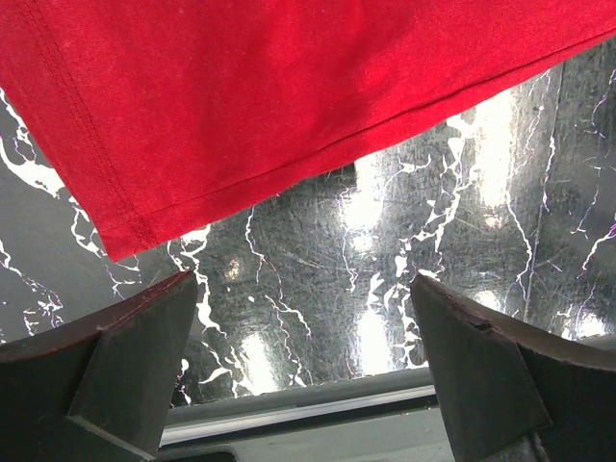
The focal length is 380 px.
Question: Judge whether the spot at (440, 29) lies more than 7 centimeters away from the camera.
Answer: yes

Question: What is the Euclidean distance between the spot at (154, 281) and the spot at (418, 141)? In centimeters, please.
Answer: My estimate is 16.9 centimeters.

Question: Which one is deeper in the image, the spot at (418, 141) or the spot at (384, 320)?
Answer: It's the spot at (384, 320).

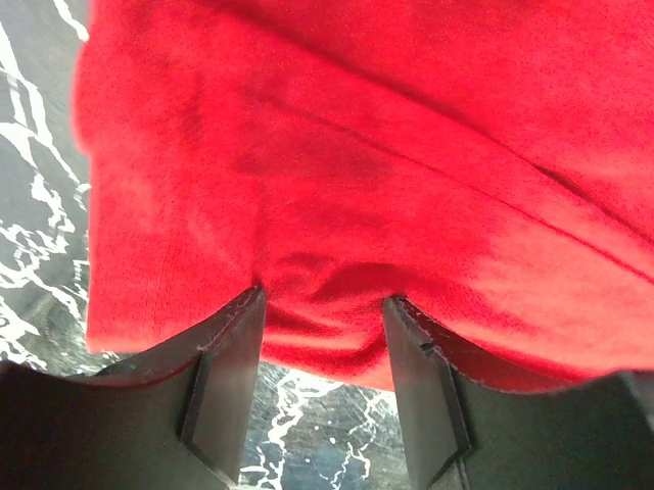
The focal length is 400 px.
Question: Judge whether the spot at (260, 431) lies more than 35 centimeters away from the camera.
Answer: no

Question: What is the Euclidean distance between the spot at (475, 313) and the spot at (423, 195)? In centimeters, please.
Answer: My estimate is 5.2 centimeters.

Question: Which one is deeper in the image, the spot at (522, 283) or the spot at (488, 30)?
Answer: It's the spot at (522, 283).

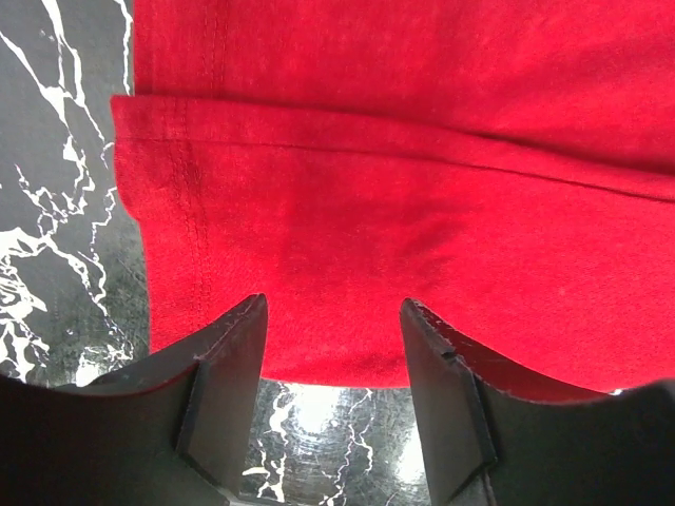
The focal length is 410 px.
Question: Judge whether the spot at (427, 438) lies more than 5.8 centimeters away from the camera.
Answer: yes

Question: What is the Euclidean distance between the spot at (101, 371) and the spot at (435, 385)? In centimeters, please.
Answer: My estimate is 18.7 centimeters.

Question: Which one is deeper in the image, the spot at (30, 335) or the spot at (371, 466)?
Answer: It's the spot at (371, 466).

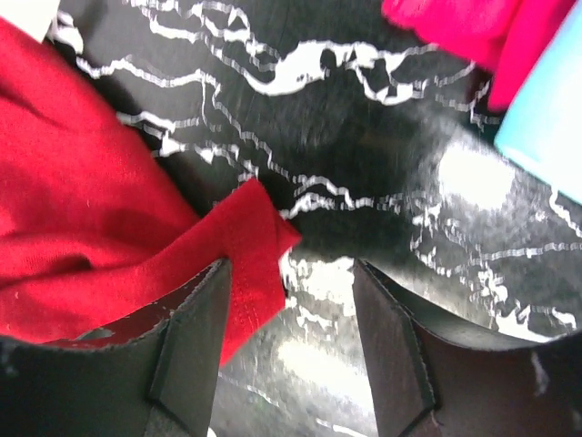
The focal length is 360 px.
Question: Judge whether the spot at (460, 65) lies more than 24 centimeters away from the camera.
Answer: no

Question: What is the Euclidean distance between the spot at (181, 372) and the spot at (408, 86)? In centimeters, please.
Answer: My estimate is 12.6 centimeters.

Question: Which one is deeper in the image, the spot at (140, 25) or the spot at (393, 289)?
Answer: It's the spot at (140, 25).

